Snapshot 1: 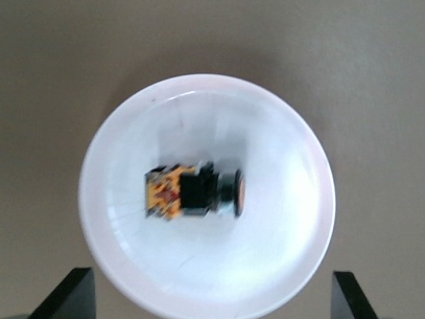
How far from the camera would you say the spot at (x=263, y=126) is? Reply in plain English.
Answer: Its depth is about 29.1 cm.
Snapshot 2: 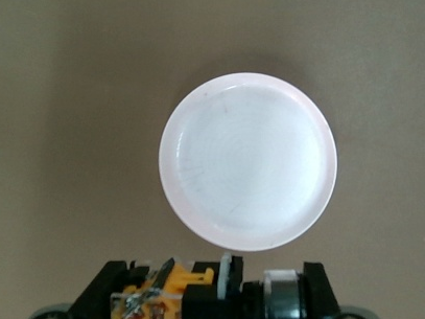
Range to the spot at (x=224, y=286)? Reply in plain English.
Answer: I'd say 13.9 cm.
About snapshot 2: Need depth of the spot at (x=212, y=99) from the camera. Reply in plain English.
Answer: It's 43.0 cm away.
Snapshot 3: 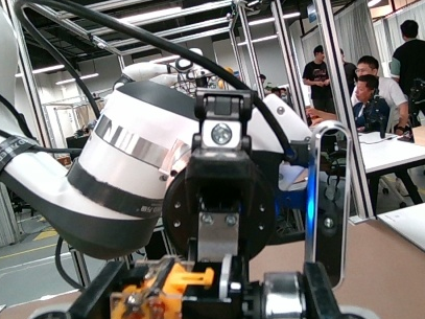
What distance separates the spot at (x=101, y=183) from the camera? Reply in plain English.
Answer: Depth: 34.6 cm.
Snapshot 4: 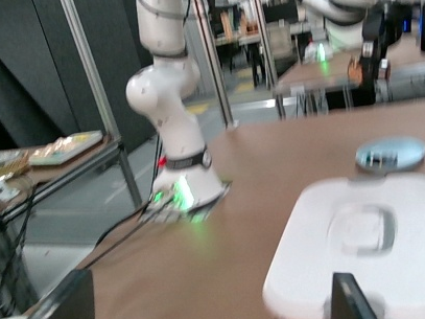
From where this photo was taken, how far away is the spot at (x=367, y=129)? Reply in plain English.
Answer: Somewhere near 133.3 cm.
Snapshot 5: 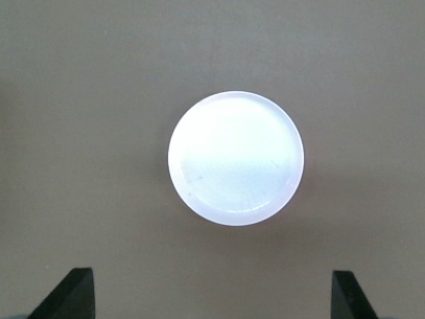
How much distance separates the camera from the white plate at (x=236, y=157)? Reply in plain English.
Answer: I'd say 56.9 cm.
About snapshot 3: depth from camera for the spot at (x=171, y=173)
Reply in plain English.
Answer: 34.2 cm from the camera.
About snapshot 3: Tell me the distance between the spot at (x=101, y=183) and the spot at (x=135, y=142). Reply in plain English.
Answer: Close to 4.4 cm.
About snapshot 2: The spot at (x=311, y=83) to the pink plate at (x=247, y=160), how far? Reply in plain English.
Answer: Around 10.5 cm.
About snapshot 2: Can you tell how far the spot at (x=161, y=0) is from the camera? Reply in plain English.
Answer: About 43.0 cm.
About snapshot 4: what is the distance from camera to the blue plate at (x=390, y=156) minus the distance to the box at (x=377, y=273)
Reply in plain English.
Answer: The blue plate at (x=390, y=156) is 64.9 cm farther back.
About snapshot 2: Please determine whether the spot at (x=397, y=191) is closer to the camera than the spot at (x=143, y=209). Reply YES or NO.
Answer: YES
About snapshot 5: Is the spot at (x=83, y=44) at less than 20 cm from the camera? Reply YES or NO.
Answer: NO
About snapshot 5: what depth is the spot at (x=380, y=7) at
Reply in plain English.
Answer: Looks like 52.3 cm.
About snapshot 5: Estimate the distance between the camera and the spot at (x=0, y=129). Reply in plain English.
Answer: It's roughly 60.2 cm from the lens.
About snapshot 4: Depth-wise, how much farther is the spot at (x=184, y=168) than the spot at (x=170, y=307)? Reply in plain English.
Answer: Roughly 31.7 cm farther from the camera.
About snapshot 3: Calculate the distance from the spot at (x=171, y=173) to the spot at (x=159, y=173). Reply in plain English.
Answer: My estimate is 1.1 cm.
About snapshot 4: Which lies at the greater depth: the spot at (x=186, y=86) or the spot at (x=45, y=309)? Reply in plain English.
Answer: The spot at (x=186, y=86) is farther.
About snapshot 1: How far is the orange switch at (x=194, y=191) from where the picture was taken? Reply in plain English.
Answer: Looks like 28.3 cm.
